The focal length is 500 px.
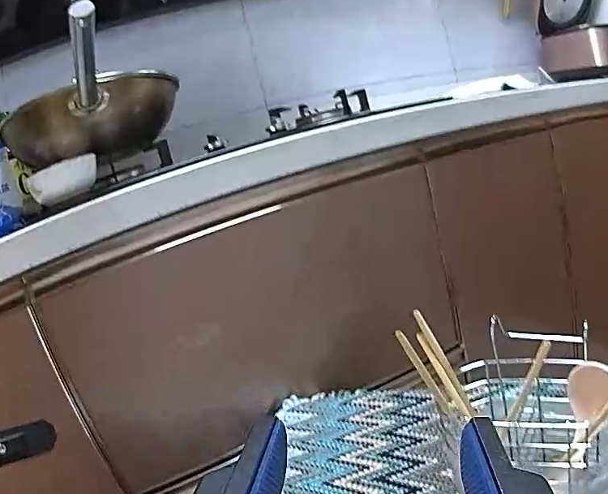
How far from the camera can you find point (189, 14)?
1095 mm

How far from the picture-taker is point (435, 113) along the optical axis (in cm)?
70.2

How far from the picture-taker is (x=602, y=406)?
294 mm

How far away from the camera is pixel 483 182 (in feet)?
2.492

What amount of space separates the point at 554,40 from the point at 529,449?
1420mm

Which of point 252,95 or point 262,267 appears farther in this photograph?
point 252,95

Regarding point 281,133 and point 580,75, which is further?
point 580,75

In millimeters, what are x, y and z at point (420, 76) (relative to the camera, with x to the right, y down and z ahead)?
(316, -489, 1338)

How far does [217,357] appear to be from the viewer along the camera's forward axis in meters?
0.632

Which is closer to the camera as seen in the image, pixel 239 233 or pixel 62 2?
pixel 239 233

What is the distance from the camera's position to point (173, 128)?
1126 millimetres

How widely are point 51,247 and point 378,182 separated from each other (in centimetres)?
43.7

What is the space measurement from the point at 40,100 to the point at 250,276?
16.27 inches

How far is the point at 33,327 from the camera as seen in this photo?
0.537 m

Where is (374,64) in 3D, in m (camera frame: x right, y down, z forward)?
(0.179, -0.496, 1.284)

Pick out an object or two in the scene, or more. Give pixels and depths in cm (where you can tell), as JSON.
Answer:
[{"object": "pale wooden spoon", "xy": [594, 391], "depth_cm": 30.5}, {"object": "wire utensil holder", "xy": [537, 396]}]

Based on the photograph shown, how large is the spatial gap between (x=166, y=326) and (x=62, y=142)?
0.344 m

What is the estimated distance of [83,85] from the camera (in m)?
0.615
